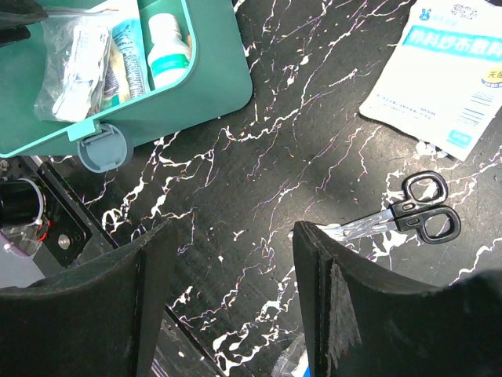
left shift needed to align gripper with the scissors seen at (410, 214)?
no
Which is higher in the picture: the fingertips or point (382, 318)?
The fingertips are higher in the picture.
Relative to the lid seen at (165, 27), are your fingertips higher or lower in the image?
In the image, the fingertips appear lower than the lid seen at (165, 27).
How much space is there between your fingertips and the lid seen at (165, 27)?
The distance separating the lid seen at (165, 27) from the fingertips is 23.6 centimeters.
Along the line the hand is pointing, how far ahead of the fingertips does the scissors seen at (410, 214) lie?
The scissors seen at (410, 214) lies ahead of the gripper tips, along the gripper axis, by 6.9 centimeters.
